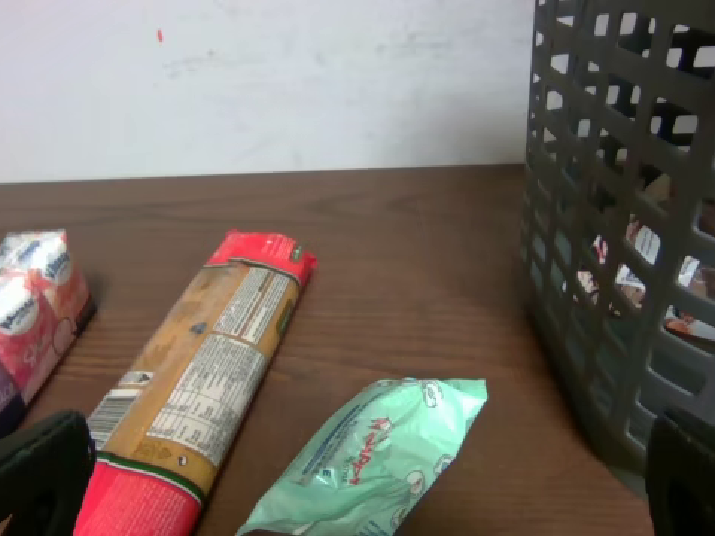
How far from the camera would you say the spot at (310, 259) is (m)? 0.420 m
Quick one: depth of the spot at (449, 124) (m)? 0.586 m
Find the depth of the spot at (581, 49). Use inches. 8.9 in
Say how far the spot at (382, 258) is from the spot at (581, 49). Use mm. 252 mm
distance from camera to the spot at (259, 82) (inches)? 21.7 in
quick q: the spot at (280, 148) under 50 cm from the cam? no
